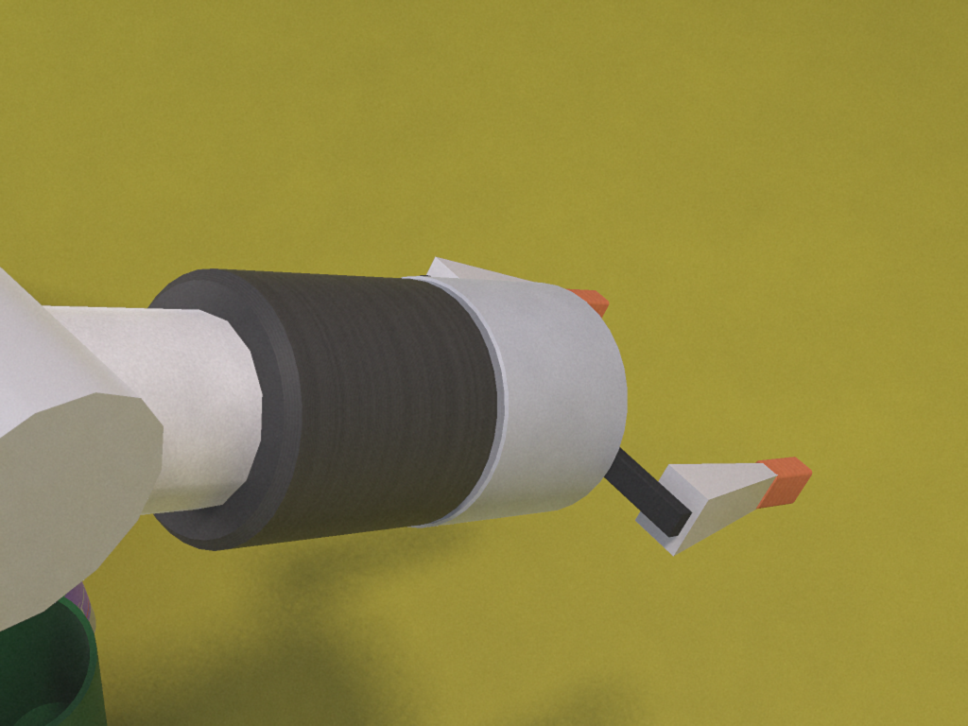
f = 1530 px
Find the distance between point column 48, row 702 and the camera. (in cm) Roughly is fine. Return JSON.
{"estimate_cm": 72}

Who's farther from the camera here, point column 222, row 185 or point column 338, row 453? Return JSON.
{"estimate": "point column 222, row 185"}

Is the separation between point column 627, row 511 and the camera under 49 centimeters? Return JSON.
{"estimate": false}

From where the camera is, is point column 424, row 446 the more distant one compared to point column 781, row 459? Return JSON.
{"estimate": false}

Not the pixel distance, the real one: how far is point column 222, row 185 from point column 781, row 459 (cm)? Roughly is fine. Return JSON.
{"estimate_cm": 50}

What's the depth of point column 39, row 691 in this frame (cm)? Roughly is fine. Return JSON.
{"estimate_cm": 71}

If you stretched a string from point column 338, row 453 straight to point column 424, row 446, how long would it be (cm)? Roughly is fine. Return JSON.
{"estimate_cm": 3}

